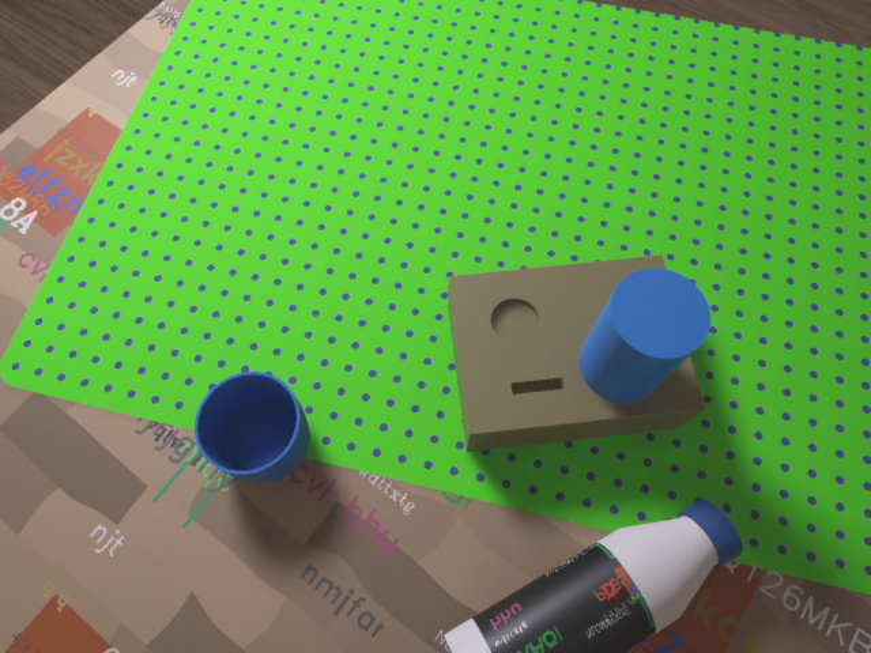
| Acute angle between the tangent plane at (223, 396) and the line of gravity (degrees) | 2 |
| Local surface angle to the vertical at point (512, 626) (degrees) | 57 |
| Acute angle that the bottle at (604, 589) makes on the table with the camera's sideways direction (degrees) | 29 |
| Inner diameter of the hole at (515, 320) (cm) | 3 |
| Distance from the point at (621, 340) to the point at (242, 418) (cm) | 21 |
